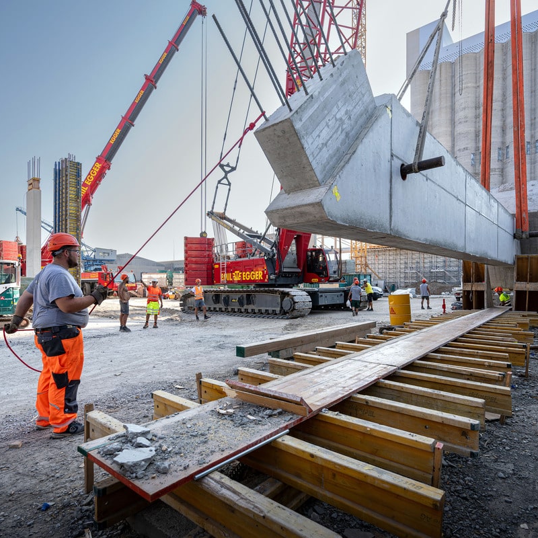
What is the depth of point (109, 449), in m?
1.819
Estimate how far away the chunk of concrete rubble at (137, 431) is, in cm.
197.3
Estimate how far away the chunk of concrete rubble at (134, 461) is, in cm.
169.6
